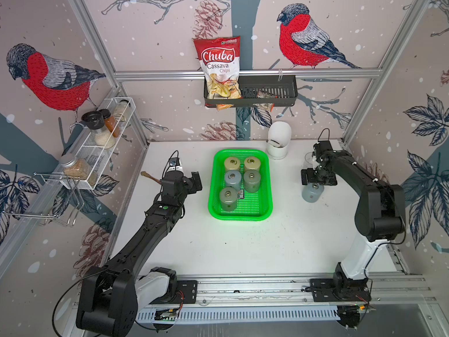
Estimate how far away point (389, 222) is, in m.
0.507
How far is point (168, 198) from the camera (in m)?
0.638
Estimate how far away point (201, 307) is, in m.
0.721
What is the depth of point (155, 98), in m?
1.072
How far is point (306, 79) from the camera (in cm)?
101.7
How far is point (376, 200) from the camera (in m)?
0.505
